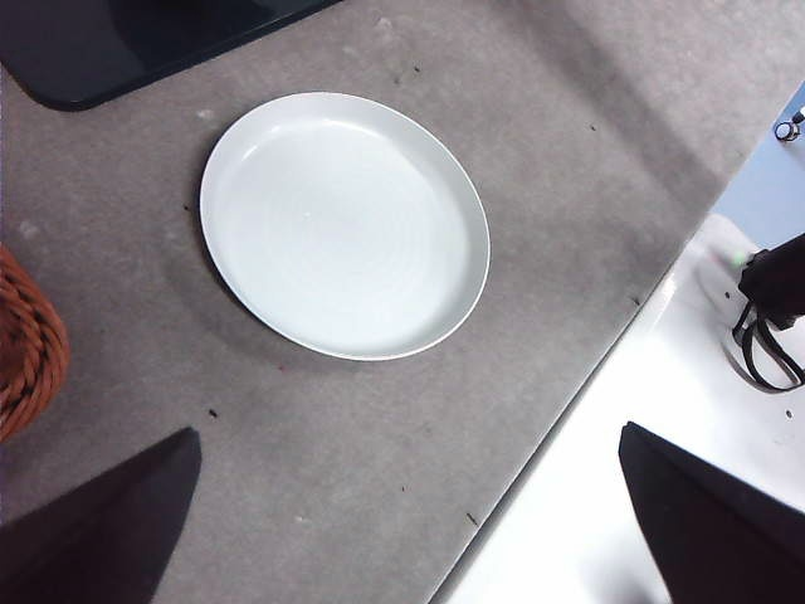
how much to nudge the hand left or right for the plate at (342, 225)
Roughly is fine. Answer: Left: 5 cm.
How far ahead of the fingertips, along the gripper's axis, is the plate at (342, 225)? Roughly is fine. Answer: Approximately 26 cm.
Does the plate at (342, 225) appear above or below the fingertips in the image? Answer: Above.
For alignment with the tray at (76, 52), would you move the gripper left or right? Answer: Left.
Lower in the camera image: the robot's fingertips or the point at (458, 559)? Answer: The point at (458, 559).
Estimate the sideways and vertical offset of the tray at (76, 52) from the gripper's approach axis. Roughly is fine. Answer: Left: 20 cm, up: 9 cm.
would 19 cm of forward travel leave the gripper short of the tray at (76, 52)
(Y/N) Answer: Y.
